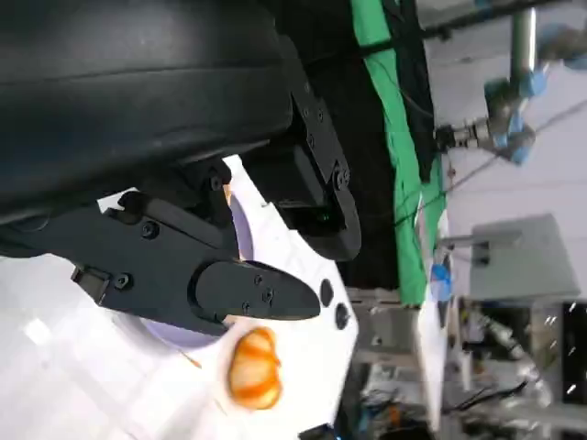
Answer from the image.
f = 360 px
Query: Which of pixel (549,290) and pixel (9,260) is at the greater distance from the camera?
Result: pixel (549,290)
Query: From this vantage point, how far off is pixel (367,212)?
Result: Close to 102.9 cm.
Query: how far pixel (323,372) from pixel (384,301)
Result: Best guess: 48.5 cm.
